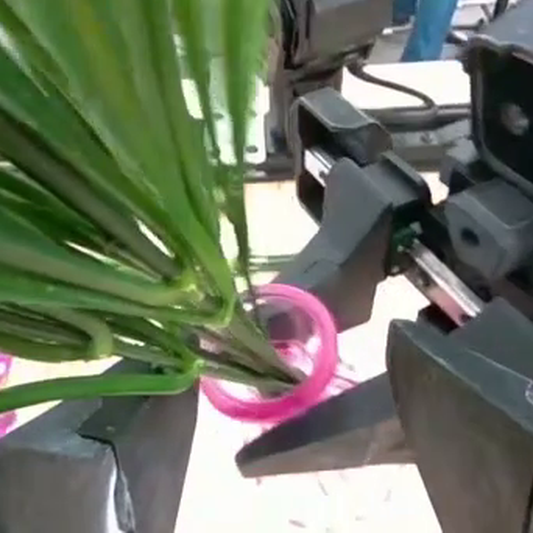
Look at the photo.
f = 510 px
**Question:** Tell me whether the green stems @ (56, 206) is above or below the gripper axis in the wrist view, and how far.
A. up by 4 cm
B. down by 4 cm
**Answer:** A

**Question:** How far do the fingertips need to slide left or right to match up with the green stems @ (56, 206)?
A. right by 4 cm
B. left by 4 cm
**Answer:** B

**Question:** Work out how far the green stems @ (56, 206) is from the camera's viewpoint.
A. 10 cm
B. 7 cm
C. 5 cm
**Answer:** B

